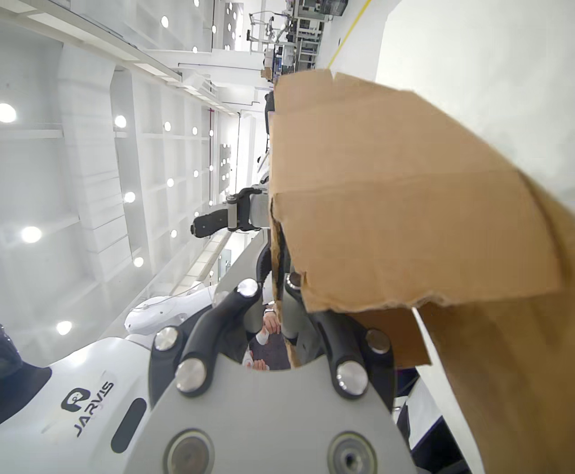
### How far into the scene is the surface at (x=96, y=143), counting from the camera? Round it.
Close to 4.0 metres.

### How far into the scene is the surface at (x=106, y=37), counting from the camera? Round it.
Close to 3.3 metres.

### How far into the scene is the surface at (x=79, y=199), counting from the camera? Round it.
Close to 3.9 metres.

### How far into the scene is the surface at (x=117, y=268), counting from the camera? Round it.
Close to 4.6 metres.

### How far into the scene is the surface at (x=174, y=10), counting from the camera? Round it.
Close to 4.8 metres.

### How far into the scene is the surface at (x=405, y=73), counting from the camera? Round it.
Close to 0.4 metres.

